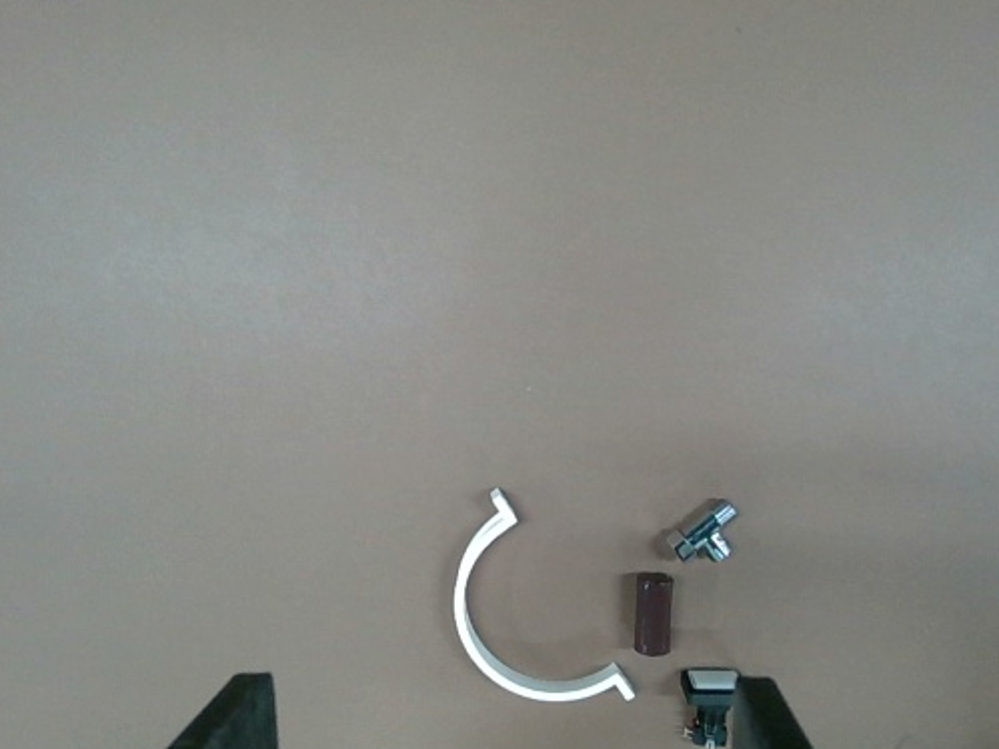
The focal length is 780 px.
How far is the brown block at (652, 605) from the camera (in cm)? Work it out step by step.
True size ≈ 6.6 cm
Edges: (651, 656), (654, 574)
Size in the image = sqrt((654 - 651)^2 + (656 - 574)^2) = 82 px
Depth = focal length * true size / size in the image = 780 * 6.6 / 82 = 62.8 cm
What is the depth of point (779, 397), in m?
0.625
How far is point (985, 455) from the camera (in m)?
0.640
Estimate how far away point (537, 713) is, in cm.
64.1
